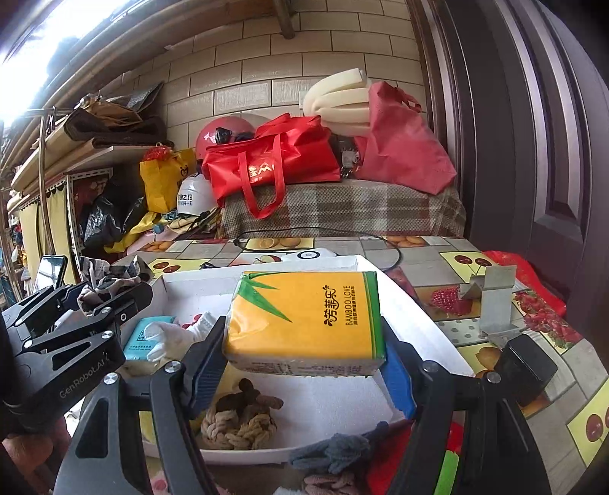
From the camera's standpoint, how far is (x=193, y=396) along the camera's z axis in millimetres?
62

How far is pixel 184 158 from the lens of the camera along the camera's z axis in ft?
2.671

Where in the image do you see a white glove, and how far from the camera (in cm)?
(171, 335), 16.2 cm

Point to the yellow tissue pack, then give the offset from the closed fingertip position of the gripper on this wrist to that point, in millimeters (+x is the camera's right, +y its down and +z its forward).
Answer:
[305,316], offset (0, -11, -29)

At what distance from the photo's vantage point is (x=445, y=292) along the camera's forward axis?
30.5cm

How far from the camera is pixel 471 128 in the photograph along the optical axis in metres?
0.490

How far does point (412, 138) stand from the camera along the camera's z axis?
1.734 feet

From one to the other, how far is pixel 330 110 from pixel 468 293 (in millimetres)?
631

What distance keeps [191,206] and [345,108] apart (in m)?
0.617

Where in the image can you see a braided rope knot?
(240, 419)

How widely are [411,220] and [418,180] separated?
110 millimetres

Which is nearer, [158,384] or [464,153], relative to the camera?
[158,384]

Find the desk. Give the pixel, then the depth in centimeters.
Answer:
[430,259], 40.6 centimeters

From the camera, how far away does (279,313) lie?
10.3cm

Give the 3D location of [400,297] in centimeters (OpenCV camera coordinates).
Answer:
(10.9, 4.3, 24.0)

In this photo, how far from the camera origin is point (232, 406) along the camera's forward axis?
0.459 ft

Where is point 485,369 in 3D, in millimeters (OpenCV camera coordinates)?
(190, 115, 165)

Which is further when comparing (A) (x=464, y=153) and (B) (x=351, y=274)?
(A) (x=464, y=153)

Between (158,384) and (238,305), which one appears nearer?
(158,384)

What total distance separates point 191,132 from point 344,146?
716mm

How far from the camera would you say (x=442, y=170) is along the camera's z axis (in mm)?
504
